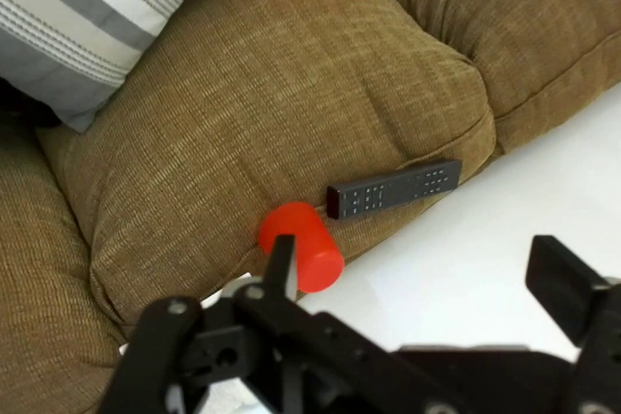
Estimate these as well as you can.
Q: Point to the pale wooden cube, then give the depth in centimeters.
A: This image doesn't seem to have a pale wooden cube in it.
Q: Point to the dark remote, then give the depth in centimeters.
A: <396, 188>, 52 centimeters
